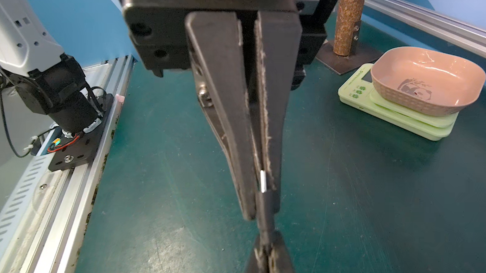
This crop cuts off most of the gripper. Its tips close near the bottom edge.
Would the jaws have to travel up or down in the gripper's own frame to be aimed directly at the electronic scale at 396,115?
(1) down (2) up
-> (1) down
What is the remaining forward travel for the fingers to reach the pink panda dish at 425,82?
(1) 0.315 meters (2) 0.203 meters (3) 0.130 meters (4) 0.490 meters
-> (1) 0.315 meters
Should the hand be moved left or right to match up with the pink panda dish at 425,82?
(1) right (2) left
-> (1) right
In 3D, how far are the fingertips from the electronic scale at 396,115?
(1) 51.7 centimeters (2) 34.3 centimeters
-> (2) 34.3 centimeters
